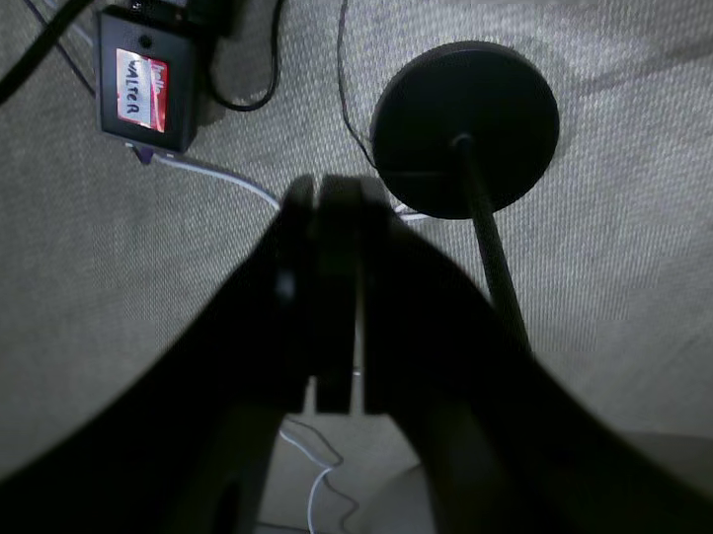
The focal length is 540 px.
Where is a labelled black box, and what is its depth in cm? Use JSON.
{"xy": [147, 92], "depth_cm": 52.8}
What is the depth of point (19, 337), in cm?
91.1
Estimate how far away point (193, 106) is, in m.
0.540
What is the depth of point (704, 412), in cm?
95.4
